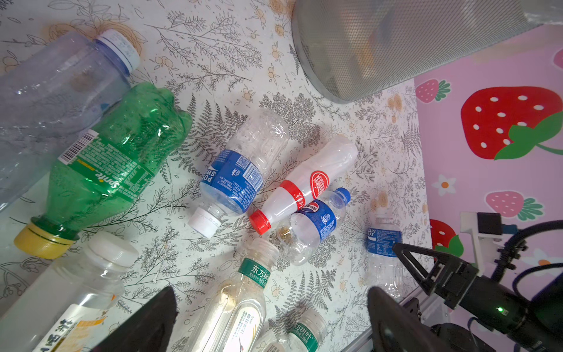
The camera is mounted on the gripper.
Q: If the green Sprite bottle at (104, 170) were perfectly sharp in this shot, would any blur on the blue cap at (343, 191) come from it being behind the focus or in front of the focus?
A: Behind the focus.
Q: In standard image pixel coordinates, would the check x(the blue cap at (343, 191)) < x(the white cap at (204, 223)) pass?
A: No.
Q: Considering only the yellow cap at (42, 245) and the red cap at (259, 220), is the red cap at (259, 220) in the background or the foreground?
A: The background.
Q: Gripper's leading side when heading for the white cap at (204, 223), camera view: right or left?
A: Left.
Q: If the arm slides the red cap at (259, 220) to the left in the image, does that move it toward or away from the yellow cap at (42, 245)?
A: Toward.
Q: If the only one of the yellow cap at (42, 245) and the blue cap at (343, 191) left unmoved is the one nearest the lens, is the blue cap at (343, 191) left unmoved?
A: No.
